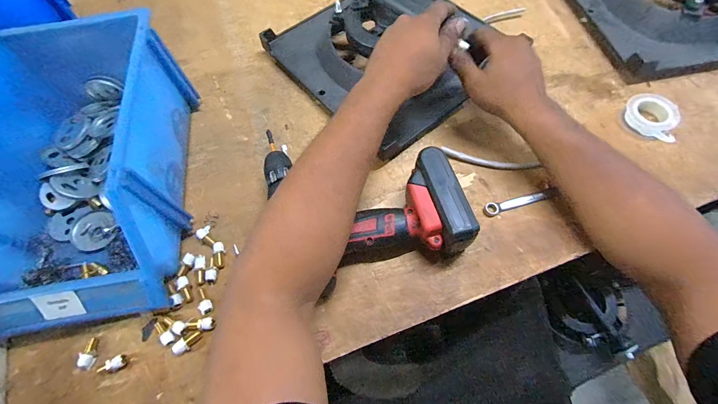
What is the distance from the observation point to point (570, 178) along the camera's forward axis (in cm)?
34.9

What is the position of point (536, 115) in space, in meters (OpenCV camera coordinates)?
(0.195, -0.094, 0.351)

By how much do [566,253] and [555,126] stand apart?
14.3 cm

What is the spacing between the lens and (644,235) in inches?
12.24

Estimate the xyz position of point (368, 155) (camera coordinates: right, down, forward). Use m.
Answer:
(0.009, -0.044, 0.308)

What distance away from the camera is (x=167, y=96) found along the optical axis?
15.75 inches

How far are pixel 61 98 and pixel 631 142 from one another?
761mm

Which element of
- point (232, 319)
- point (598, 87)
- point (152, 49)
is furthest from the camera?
point (598, 87)

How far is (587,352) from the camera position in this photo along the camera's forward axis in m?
0.732

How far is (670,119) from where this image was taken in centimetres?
42.2

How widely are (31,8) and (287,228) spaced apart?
594 millimetres

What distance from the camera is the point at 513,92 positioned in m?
0.356

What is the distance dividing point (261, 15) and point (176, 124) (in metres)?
0.295

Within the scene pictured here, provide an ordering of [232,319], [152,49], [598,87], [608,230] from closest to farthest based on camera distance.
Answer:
[232,319] → [608,230] → [152,49] → [598,87]

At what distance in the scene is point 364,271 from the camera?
1.205ft

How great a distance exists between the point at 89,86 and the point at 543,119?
60.0cm

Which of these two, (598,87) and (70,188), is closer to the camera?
(70,188)

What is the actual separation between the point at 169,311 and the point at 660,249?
1.656ft

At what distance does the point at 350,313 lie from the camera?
0.345m

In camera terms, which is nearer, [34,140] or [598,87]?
[34,140]

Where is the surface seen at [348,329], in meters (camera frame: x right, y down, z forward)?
(-0.011, 0.134, 0.337)

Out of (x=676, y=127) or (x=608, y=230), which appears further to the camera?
(x=676, y=127)

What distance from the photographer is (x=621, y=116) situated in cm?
44.0
